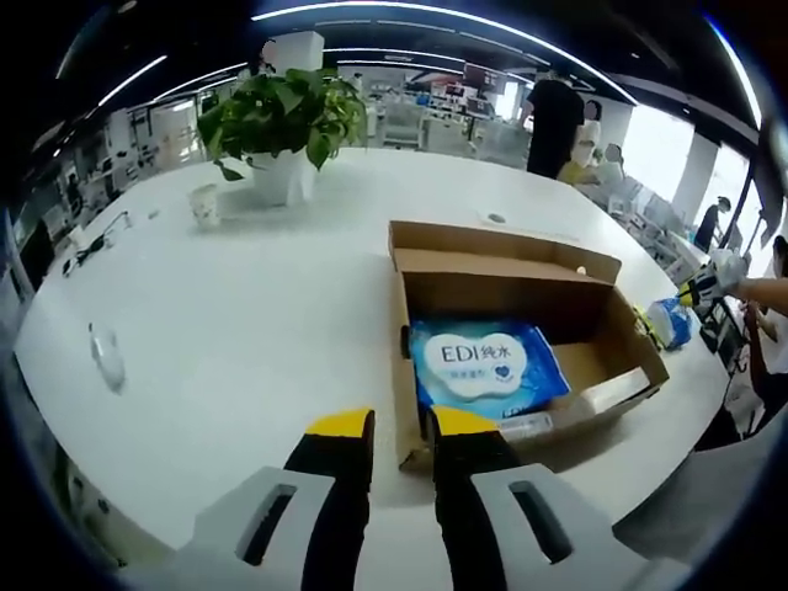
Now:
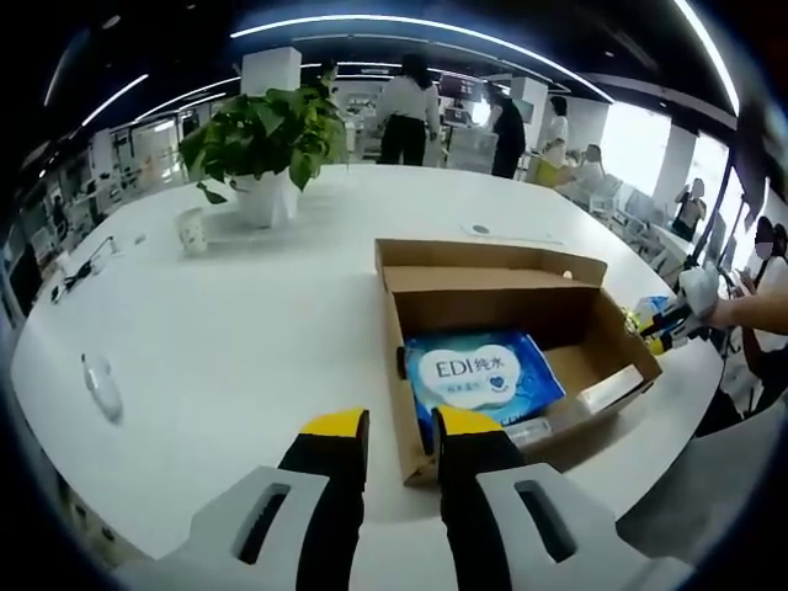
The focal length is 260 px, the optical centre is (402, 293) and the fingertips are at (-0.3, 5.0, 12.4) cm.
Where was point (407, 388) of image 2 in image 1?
[410, 369]
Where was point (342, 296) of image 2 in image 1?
[353, 275]
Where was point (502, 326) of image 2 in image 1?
[511, 316]
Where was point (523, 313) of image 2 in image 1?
[534, 304]
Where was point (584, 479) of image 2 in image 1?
[581, 481]
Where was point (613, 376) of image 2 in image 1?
[620, 377]
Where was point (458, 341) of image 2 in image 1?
[466, 327]
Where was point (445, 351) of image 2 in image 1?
[451, 336]
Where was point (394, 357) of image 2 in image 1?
[399, 337]
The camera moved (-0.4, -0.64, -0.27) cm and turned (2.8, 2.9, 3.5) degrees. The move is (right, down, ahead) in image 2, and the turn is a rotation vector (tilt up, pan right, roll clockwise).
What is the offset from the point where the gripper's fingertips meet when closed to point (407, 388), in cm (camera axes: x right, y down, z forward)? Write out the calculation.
Match in image 1: (410, 369)
Lens distortion: small
Corrected for the turn = (410, 369) rotated by (-2.8, -2.9, -3.5) degrees = (402, 383)
Parallax in x = 402 - 407 = -5 px, too small to triangulate
Depth ≈ 16.4 cm
Right of the camera ≈ 0.3 cm
Down from the camera ≈ 6.3 cm
From the fingertips = (right, down, depth) - fingertips = (0.3, 6.3, 16.4) - (-0.3, 5.0, 12.4) = (0.6, 1.3, 4.0) cm
If I closed now, would that point be between the fingertips? no
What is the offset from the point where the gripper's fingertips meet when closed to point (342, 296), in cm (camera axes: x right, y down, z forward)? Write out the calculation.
Match in image 1: (353, 275)
Lens distortion: small
Corrected for the turn = (353, 275) rotated by (-2.8, -2.9, -3.5) degrees = (339, 291)
Parallax in y = 291 - 296 = -5 px, too small to triangulate
Depth ≈ 35.6 cm
Right of the camera = (x - centre x) * depth / focal length = (342 - 402) * 35.6 / 260 = -8.2 cm
Down from the camera = (y - centre y) * depth / focal length = (296 - 293) * 35.6 / 260 = 0.4 cm
From the fingertips = (right, down, depth) - fingertips = (-8.2, 0.4, 35.6) - (-0.3, 5.0, 12.4) = (-7.9, -4.6, 23.2) cm
If I closed now, would that point be between the fingertips? no
